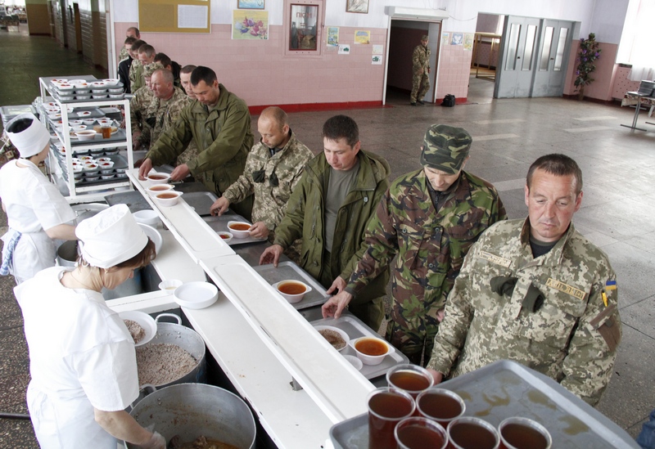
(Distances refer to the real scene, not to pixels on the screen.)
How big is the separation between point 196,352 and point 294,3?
11.1m

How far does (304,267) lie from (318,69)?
408 inches

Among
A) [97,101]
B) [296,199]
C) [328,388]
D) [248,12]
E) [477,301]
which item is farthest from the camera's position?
[248,12]

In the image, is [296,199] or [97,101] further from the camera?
[97,101]

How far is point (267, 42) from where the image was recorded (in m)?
12.1

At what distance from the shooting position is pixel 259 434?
230 cm

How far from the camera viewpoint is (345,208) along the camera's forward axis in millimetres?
3271

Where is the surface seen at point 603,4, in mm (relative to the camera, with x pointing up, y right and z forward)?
(7263, 9112, 17156)

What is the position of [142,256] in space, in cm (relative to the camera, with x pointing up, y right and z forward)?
(-12, -72, 203)

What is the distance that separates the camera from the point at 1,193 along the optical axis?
134 inches

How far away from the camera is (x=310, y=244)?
3506 millimetres

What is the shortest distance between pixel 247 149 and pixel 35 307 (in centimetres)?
327

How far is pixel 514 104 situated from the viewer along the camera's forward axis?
1636cm

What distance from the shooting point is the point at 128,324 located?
8.79 ft

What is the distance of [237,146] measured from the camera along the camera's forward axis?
462cm

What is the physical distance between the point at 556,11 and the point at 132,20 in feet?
43.3

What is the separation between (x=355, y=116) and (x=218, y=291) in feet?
35.0

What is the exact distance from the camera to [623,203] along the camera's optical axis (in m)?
8.20

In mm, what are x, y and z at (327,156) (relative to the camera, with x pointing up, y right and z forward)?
(419, 3, 3205)

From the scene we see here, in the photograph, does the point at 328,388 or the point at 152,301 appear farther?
the point at 152,301

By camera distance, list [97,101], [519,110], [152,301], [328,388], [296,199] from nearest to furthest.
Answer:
[328,388], [152,301], [296,199], [97,101], [519,110]

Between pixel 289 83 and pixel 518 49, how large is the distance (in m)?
8.27

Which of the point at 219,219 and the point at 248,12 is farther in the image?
the point at 248,12
